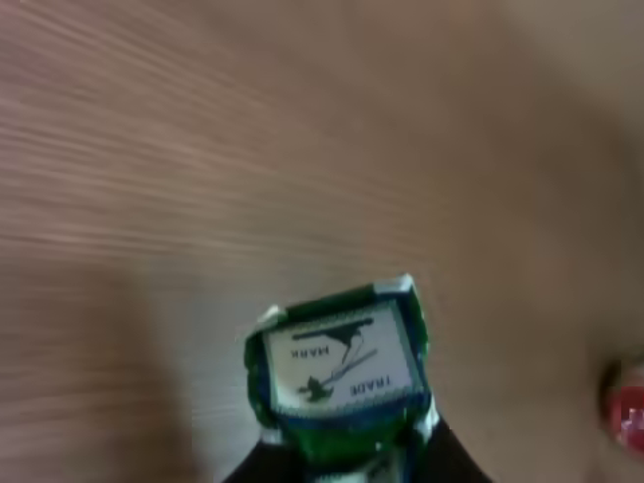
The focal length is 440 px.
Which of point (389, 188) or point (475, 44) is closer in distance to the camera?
point (389, 188)

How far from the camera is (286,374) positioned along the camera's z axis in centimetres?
7.3

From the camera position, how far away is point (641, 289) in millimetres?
456

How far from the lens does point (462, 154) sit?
0.763ft

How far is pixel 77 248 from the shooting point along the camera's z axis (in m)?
0.112

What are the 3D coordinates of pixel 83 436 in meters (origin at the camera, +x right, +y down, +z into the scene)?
(-0.056, 0.047, 0.108)

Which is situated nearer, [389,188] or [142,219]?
[142,219]

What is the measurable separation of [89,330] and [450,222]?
16.6cm

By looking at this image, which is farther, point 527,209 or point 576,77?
point 576,77

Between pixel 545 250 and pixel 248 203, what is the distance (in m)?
0.234

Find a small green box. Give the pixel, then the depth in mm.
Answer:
[337, 369], 72 mm

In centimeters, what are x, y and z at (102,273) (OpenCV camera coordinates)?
(-5.5, 0.8, 11.5)

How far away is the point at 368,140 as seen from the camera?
184 millimetres

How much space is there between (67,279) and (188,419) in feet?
0.161

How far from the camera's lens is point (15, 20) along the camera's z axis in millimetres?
108

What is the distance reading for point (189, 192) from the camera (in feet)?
0.430

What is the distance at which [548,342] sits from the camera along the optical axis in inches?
11.00

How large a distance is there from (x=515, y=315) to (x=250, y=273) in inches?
7.20
